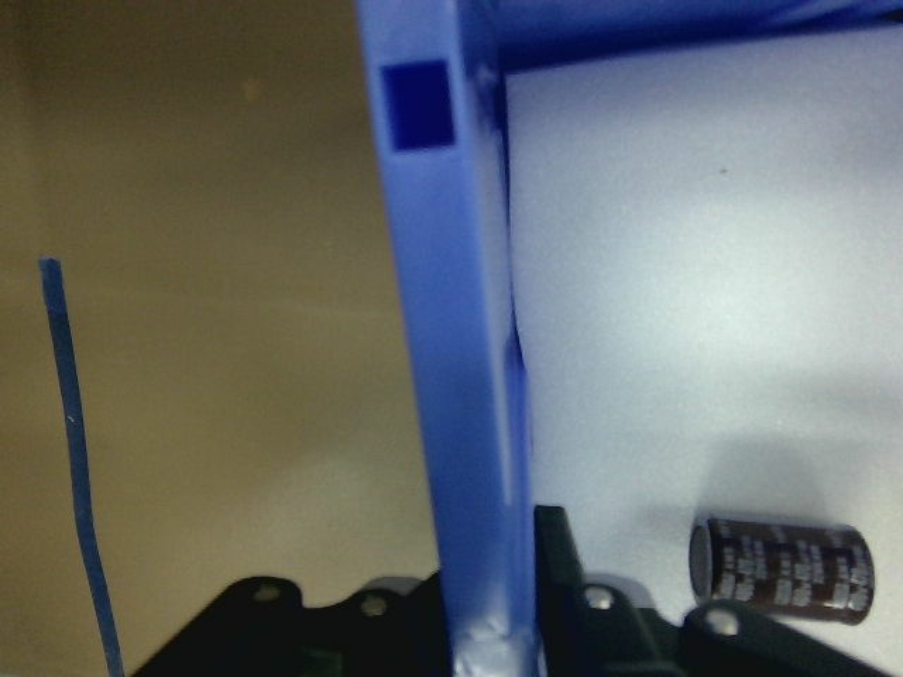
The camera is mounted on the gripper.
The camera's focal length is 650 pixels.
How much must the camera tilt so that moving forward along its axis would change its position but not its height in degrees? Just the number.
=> 69
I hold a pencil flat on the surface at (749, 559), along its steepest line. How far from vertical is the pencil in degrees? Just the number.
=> 44
